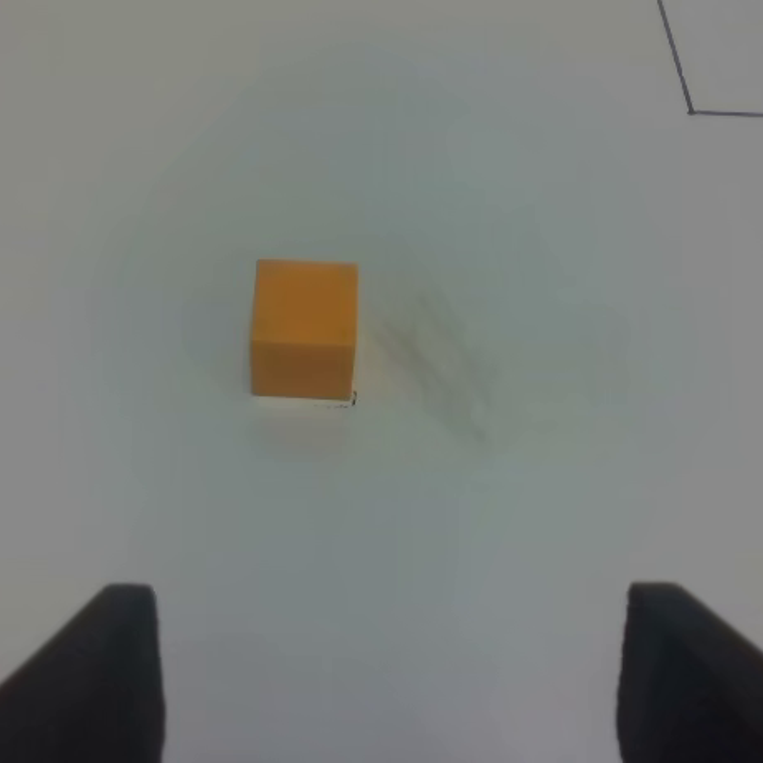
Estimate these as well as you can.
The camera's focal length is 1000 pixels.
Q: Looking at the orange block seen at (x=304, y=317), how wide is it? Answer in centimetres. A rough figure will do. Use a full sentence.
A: The physical width of the orange block seen at (x=304, y=317) comes out to 3 centimetres.
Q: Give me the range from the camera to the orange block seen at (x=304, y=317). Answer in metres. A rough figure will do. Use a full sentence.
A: From where the picture was taken, the orange block seen at (x=304, y=317) is about 0.29 metres away.
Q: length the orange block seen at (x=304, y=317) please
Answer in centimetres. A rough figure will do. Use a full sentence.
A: The real-world length of the orange block seen at (x=304, y=317) comes to approximately 4 centimetres.
